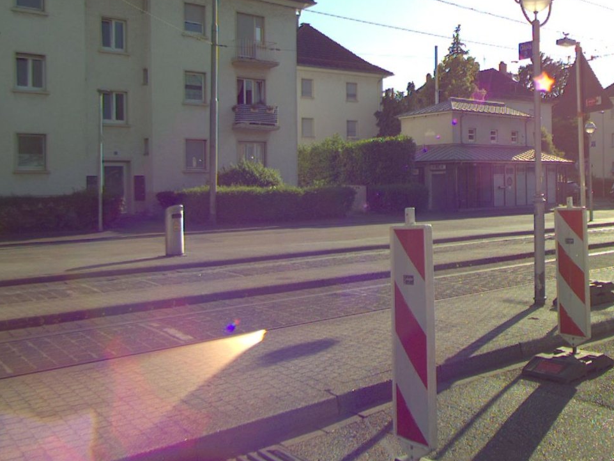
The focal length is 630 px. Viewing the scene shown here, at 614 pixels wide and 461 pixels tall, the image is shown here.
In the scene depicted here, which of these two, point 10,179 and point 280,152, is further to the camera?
point 280,152

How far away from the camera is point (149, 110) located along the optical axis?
27.4 m

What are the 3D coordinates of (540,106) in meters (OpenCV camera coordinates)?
(2.73, -1.39, 7.10)

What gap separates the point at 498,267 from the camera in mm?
11145

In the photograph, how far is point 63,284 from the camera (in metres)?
11.2

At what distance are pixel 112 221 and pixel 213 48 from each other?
703cm

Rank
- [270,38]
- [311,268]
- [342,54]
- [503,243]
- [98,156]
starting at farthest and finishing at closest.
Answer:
[342,54], [270,38], [98,156], [503,243], [311,268]

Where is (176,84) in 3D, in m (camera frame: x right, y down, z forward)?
(-5.58, -6.08, 27.82)

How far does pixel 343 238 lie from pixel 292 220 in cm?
808

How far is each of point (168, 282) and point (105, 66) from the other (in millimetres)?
18382

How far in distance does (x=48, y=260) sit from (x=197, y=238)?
18.7 feet

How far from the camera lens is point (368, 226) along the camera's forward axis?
2193 cm

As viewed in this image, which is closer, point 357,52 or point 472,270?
point 472,270

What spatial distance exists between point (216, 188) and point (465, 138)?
54.1 feet

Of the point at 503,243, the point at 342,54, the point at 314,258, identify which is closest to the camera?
the point at 314,258

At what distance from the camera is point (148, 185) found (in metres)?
27.8

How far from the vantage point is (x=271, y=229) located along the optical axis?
22.4 m

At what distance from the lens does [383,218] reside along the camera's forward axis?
88.0 ft

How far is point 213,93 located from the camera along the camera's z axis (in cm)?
2877

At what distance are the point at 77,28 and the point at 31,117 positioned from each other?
3799mm

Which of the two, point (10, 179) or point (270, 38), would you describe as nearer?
point (10, 179)

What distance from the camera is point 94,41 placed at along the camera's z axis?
86.9 ft

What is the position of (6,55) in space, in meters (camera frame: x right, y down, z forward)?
(-10.86, -6.18, 24.29)
